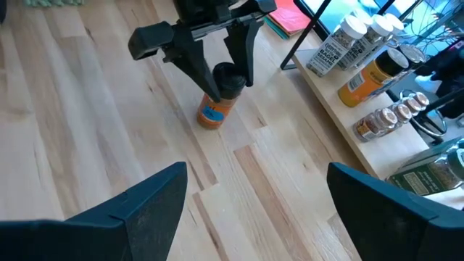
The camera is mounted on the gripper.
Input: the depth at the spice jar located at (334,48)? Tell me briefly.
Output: 0.409 metres.
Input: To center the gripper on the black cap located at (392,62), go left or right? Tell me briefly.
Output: Right.
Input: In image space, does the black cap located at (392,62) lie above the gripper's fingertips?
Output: Yes.
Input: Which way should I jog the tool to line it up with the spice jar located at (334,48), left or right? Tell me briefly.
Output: right
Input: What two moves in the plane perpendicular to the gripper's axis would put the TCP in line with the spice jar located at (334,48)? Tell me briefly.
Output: Move 0.161 metres to the right and 0.048 metres up.
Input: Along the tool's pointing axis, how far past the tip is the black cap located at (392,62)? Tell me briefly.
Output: About 0.288 metres along the axis.
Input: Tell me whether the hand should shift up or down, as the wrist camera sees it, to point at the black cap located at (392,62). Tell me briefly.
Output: Nudge it up.
